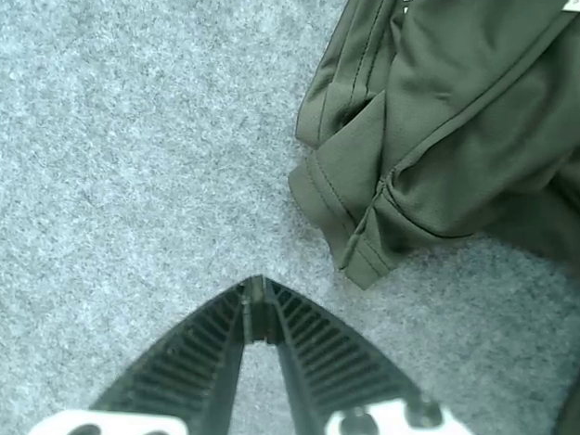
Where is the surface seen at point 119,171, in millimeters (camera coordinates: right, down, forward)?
(-93, -25, 228)

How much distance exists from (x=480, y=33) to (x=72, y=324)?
25.2cm

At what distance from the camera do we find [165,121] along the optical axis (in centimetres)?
22.4

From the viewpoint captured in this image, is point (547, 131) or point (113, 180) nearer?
point (547, 131)

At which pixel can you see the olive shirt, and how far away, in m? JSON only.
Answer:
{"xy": [456, 115], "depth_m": 0.177}

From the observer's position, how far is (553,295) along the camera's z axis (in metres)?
0.220

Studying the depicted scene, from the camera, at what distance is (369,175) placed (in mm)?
195

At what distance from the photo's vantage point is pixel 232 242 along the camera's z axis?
228 millimetres

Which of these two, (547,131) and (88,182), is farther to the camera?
(88,182)

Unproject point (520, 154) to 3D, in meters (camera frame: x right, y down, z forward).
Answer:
(0.095, -0.026, 0.174)

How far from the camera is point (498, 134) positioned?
0.178m

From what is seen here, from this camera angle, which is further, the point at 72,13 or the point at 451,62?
the point at 72,13

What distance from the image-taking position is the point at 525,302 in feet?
0.728

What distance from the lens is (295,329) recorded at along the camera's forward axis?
10.6 centimetres

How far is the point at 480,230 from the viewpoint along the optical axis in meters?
0.219

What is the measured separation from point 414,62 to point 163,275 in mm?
166

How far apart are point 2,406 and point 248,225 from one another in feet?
0.596

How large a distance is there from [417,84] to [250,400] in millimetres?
185
